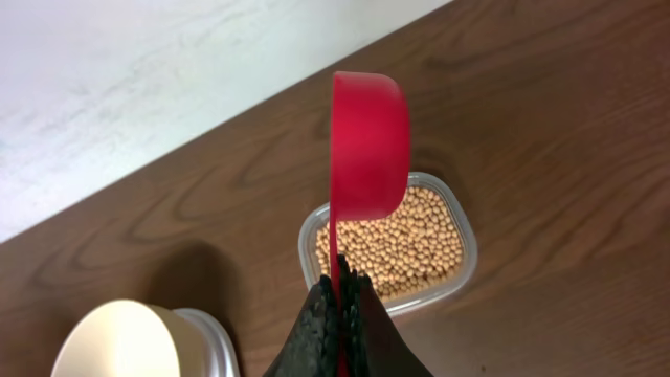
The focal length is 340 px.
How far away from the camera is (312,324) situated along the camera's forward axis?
7.5 centimetres

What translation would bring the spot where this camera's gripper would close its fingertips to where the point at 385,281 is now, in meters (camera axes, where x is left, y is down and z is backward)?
(-0.053, 0.057, -0.235)

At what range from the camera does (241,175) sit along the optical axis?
0.479m

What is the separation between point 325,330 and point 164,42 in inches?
15.60

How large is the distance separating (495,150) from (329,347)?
0.372 m

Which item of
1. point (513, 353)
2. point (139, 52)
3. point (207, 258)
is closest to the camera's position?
point (513, 353)

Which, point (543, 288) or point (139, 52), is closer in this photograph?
point (543, 288)

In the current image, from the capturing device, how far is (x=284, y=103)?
49.2 cm

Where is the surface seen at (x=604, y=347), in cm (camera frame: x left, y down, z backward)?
(-24.4, 14.4, -30.1)

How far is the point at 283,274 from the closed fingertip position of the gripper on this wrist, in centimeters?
33.5

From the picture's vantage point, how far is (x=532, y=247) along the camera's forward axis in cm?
34.1

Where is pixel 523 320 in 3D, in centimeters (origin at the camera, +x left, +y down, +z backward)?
(-18.6, 13.0, -32.6)

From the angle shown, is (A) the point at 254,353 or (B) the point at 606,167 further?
(A) the point at 254,353

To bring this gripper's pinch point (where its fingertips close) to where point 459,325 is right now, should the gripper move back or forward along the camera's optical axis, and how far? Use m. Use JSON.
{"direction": "forward", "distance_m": 0.247}

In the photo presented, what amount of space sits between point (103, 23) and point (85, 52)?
0.042m

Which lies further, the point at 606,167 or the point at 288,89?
the point at 288,89

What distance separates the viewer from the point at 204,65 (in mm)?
413

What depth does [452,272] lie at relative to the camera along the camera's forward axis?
0.302 metres

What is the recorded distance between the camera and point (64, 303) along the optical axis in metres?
0.517

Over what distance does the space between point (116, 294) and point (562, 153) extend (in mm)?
604

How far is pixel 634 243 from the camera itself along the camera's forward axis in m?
0.316

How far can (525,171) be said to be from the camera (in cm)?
36.5

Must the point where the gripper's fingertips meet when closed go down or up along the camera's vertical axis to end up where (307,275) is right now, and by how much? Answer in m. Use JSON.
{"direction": "down", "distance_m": 0.052}

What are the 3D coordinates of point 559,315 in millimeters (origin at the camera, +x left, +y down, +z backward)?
(-215, 122, -318)

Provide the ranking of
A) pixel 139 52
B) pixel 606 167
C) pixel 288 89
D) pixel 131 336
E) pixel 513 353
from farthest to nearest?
pixel 288 89, pixel 131 336, pixel 139 52, pixel 606 167, pixel 513 353

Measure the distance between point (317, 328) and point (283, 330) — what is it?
0.357 meters

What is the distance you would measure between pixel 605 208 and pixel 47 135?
0.642 m
